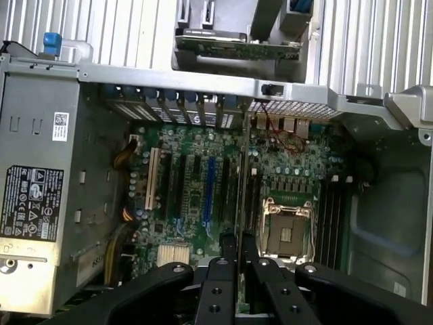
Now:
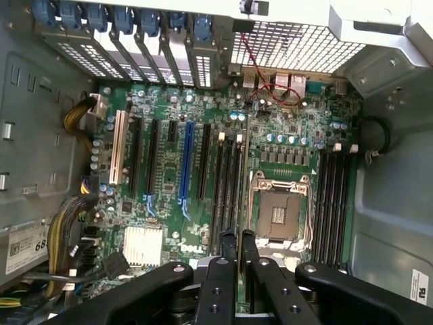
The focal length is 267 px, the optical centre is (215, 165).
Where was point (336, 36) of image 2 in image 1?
[334, 109]
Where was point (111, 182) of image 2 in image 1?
[146, 208]
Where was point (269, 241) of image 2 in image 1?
[278, 256]
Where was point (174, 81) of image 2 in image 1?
[198, 122]
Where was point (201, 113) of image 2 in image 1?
[221, 149]
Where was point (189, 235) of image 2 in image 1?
[211, 251]
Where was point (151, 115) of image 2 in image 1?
[179, 150]
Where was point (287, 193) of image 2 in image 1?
[293, 216]
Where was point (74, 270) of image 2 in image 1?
[120, 282]
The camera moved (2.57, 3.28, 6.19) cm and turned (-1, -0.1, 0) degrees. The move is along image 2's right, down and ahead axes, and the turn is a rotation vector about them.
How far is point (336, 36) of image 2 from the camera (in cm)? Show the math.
Same point in image 1: (334, 109)
Lens distortion: small
With the camera's turn undone = (334, 109) rotated by (1, 0.1, 0) degrees = (335, 104)
Shift in y = 104 - 36 = 68 px
Pixels from centre = 104 - 165 = -61 px
Depth = (focal length * move down - pixels from centre * move ahead) / shift = (267 * 3.28 - (-61) * 6.19) / 68 = (875.76 - (-377.59)) / 68 = 1253.35 / 68 = 18.4 cm
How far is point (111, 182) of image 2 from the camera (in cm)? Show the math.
Same point in image 1: (146, 208)
Lens distortion: small
With the camera's turn undone = (146, 208) rotated by (1, 0.1, 0) degrees = (147, 203)
Shift in x = 147 - 111 = 36 px
Pixels from centre = 147 - 215 = -68 px
Depth = (focal length * move right - pixels from centre * move ahead) / shift = (267 * 2.57 - (-68) * 6.19) / 36 = (686.19 - (-420.92)) / 36 = 1107.11 / 36 = 30.8 cm
